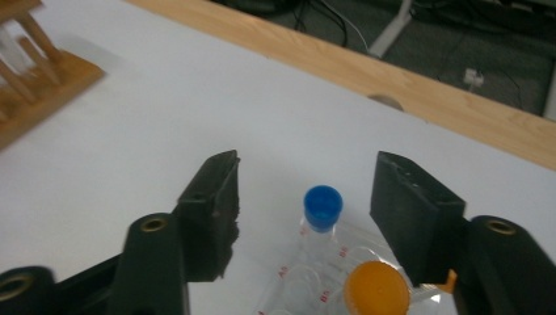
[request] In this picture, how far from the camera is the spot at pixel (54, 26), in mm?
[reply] 397 mm
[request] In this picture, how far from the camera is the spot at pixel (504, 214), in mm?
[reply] 240 mm
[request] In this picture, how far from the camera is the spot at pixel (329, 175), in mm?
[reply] 262 mm
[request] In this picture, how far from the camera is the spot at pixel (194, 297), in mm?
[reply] 204 mm
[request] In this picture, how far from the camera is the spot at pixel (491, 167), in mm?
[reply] 267 mm
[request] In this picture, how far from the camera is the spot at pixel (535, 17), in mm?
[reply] 1543 mm
